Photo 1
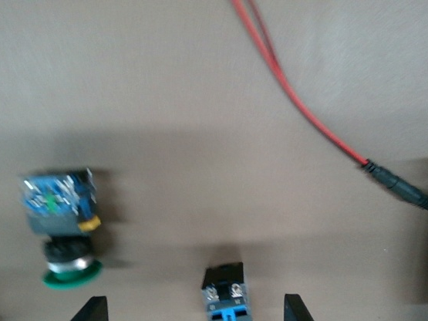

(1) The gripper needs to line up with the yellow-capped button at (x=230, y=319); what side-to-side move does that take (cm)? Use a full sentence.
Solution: Relative to the jaws, the side-to-side position of the yellow-capped button at (x=230, y=319) is 2 centimetres right.
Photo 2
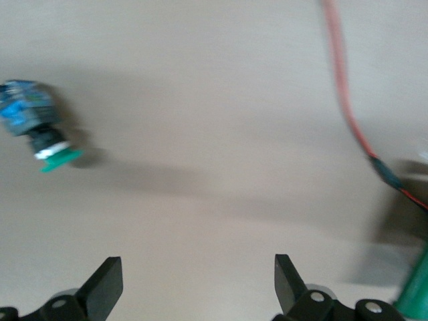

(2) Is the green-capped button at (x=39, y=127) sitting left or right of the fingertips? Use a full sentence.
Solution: The side of the gripper that the green-capped button at (x=39, y=127) is on is the left.
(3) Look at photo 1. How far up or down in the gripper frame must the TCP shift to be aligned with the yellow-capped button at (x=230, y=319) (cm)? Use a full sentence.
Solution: Looking through the wrist camera, the vertical separation between the gripper's forward line and the yellow-capped button at (x=230, y=319) is 3 centimetres down.
